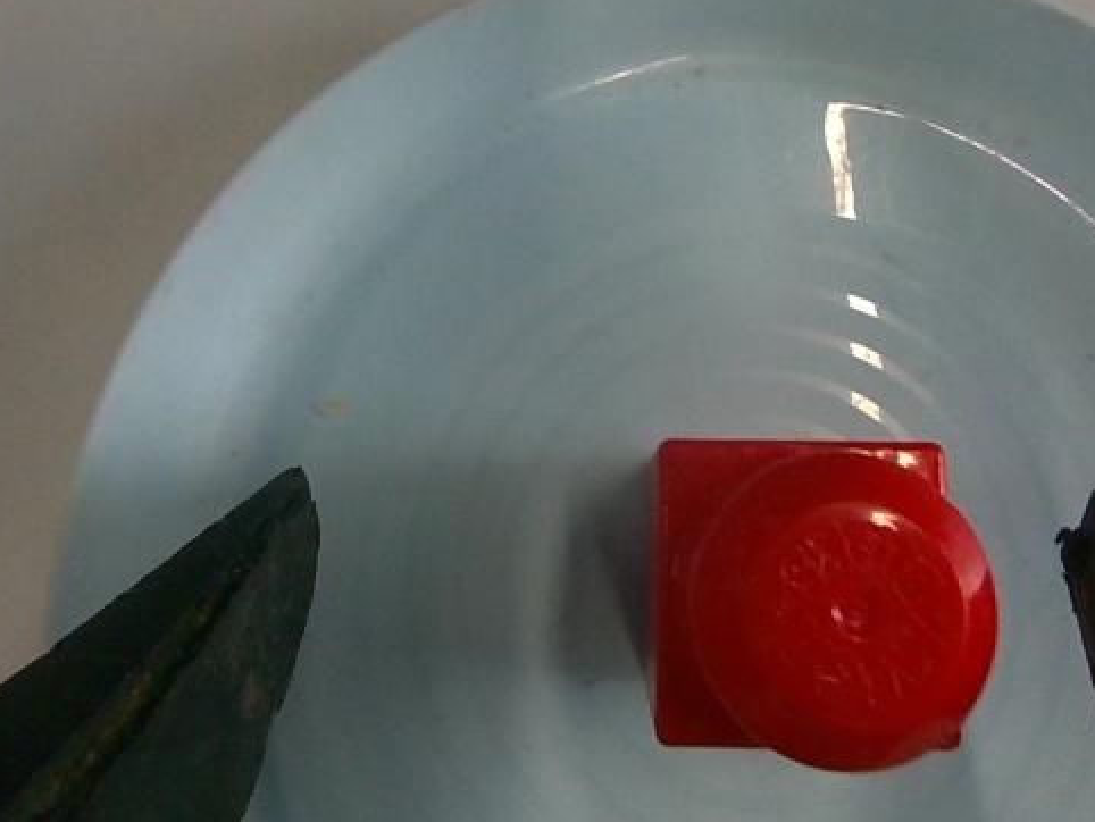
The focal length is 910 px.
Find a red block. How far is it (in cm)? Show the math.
Position in the image: (823, 611)
Edges: (825, 441), (825, 768)
Apparent size = 768 − 441 = 327 px
Physical size ≈ 2.7 cm
Distance from the camera = focal length × physical size / apparent size = 910 × 2.7 / 327 = 7.5 cm
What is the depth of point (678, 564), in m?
0.091
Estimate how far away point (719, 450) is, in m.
0.094
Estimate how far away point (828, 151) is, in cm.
14.5
